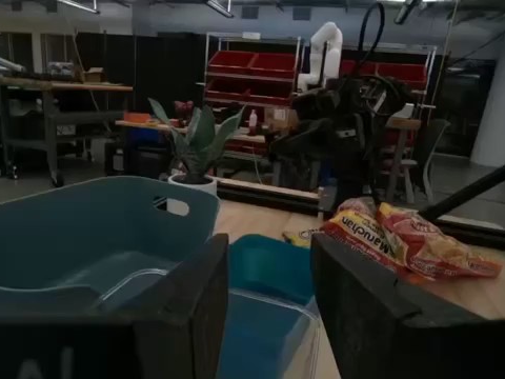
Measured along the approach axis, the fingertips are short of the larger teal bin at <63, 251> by 0.276 m.
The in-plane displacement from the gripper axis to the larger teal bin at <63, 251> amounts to 0.238 m left and 0.159 m down.
